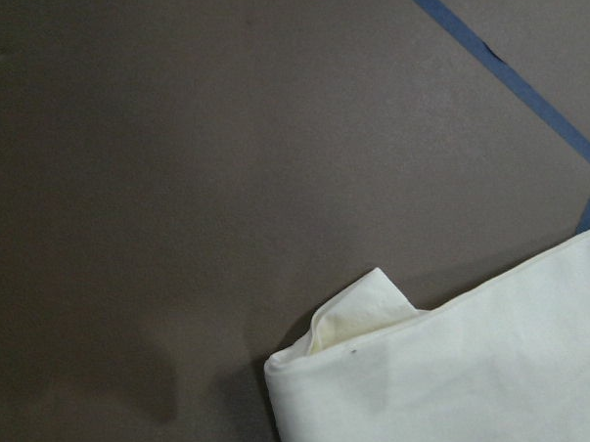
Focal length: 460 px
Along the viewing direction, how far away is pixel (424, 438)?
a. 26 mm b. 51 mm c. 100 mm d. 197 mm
d
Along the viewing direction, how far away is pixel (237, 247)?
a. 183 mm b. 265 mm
a
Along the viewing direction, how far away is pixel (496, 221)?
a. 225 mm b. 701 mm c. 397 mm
a
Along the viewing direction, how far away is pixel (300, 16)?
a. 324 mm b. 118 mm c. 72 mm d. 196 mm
d
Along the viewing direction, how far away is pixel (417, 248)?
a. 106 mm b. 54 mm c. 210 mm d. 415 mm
c
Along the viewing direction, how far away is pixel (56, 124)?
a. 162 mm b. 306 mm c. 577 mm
a
